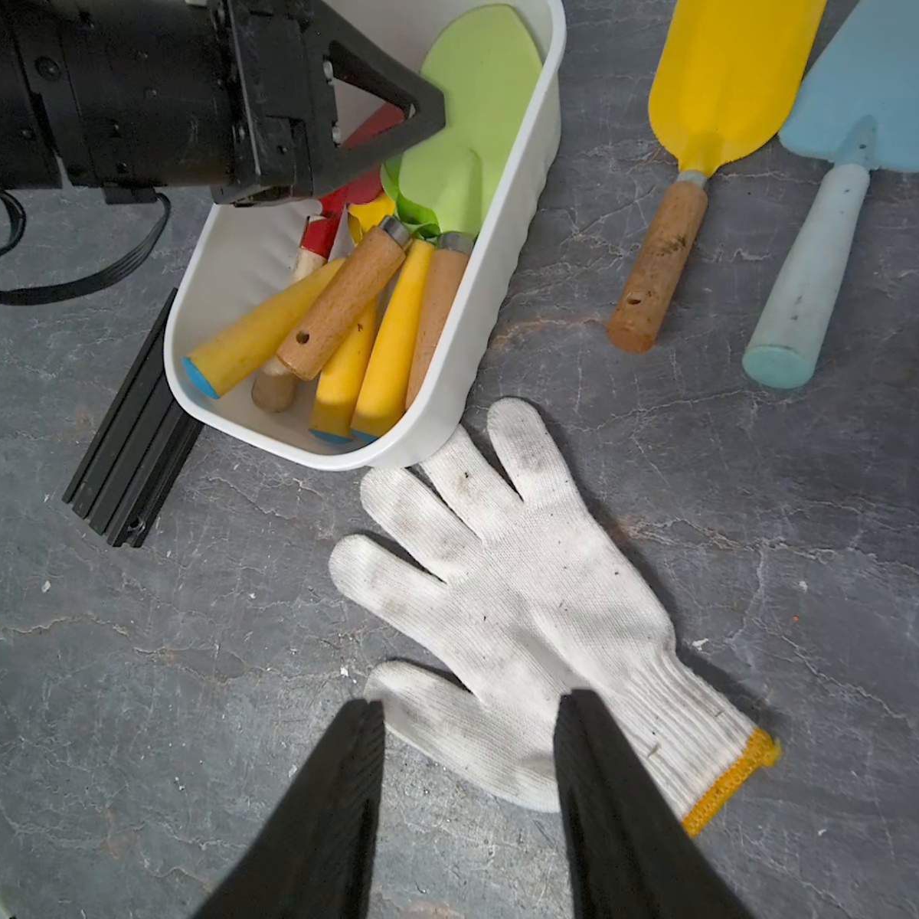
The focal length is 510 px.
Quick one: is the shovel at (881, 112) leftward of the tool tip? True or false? False
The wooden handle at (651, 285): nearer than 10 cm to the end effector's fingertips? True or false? False
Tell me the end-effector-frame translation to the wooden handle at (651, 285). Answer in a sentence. The gripper should go 8.0 cm right, 4.4 cm up and 17.6 cm forward.
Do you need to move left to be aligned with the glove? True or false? False
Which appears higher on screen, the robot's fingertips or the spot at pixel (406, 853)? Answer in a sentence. The robot's fingertips are higher in the camera image.
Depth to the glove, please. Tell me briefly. 24.4 cm or so.
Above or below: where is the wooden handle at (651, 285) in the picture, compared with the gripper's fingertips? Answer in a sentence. The wooden handle at (651, 285) appears above the gripper's fingertips in the picture.
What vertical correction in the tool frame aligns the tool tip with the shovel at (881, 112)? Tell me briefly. Target offset 11.0 cm up.
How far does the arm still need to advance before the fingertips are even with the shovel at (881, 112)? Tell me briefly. Approx. 21.6 cm.
